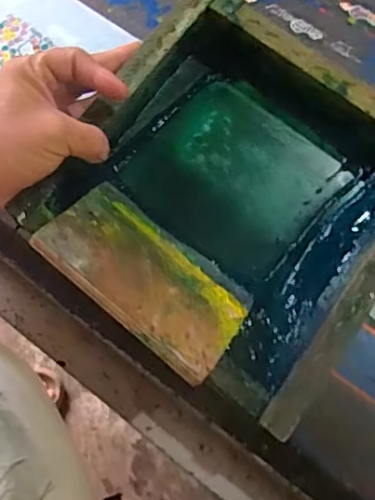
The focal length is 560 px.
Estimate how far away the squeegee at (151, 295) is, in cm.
39.4
